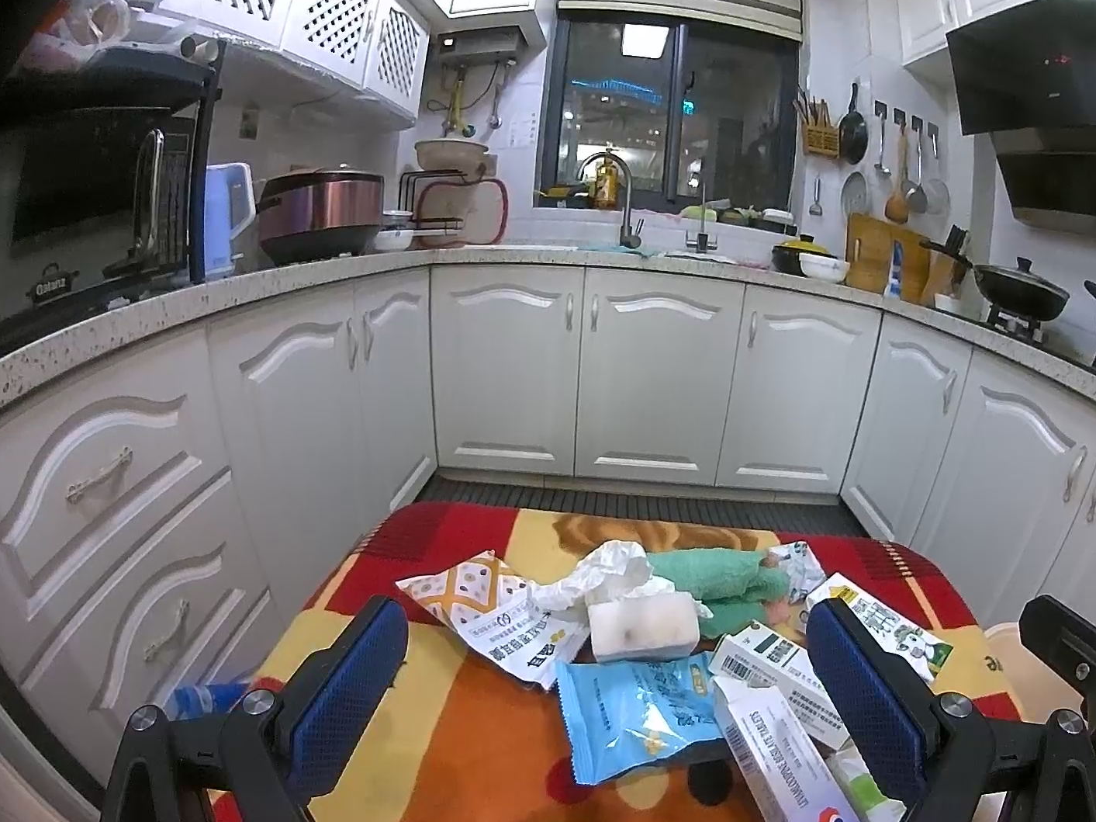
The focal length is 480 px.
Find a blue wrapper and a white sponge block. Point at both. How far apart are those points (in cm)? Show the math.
Blue wrapper: pixel (637, 711), depth ≈ 21.9 cm
White sponge block: pixel (644, 626), depth ≈ 23.6 cm
Offset across the image ≈ 4.2 cm
Depth offset = 23.6 − 21.9 = 1.7 cm
Total distance = √(offset across the image² + depth offset²) = √(4.2² + 1.7²) = 4.5 cm
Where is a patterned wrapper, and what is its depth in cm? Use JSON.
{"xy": [498, 610], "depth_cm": 31.7}
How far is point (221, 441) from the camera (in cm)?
50.2
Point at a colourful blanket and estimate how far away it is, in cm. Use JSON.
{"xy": [475, 750], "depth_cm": 23.5}
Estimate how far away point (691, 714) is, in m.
0.221
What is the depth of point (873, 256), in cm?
134.8
